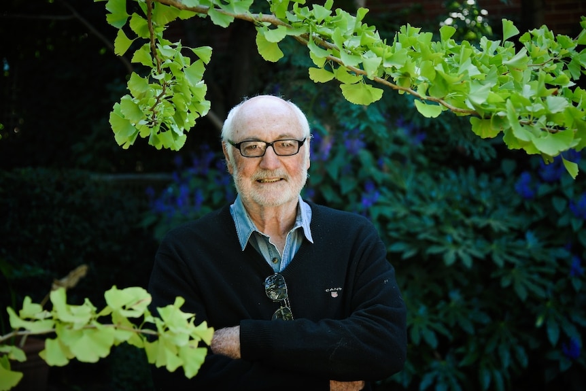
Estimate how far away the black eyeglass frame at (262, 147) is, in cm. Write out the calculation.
Endpoints: (228, 143), (306, 140)
Physical size ≈ 28.6 cm
Size in pixels = √((306 - 228)² + (143 - 140)²) = 78 px
Focal length ≈ 580 px
Depth = focal length · physical size / size in pixels = 580 · 28.6 / 78 = 212.7 cm
